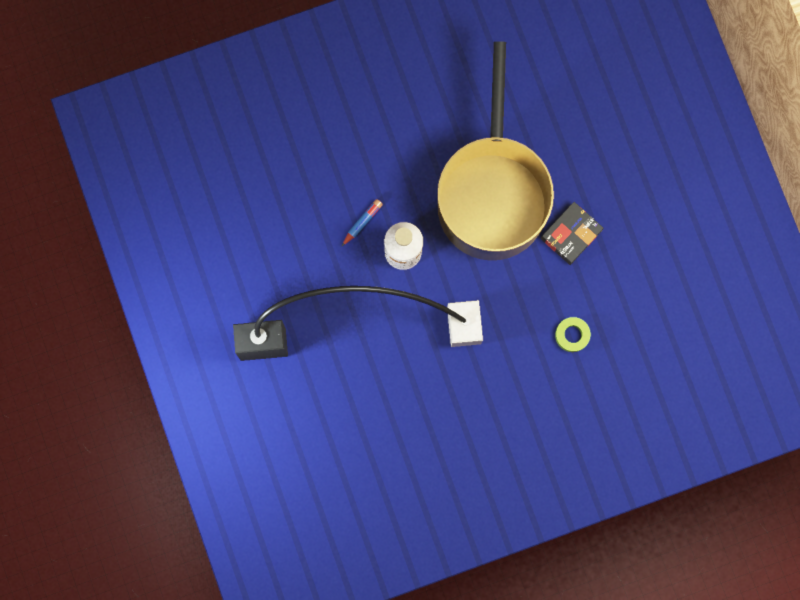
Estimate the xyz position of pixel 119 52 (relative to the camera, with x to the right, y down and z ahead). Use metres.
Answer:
(-0.637, -0.562, 4.063)

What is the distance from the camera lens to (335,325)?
10.399 ft

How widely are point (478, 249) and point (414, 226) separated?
0.12 meters

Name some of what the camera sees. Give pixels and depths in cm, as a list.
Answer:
- box (572, 233): 316.7 cm
- pot (494, 187): 320.4 cm

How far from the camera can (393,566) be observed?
10.198 feet

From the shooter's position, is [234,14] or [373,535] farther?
[234,14]

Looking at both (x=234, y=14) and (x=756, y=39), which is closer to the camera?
(x=756, y=39)

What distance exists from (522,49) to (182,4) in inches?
44.19

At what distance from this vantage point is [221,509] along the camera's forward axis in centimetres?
312.1

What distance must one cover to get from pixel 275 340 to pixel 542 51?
72.9 centimetres

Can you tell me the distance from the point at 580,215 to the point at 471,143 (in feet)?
0.79

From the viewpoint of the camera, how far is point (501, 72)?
3.10m

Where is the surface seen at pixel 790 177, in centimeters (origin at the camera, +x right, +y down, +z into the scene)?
(68.4, -21.5, 313.6)

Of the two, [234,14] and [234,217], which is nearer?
[234,217]

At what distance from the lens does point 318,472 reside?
123.28 inches

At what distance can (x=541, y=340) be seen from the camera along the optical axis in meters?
3.17

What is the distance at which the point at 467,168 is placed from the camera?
3.21 metres

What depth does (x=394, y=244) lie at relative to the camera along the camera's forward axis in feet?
10.06
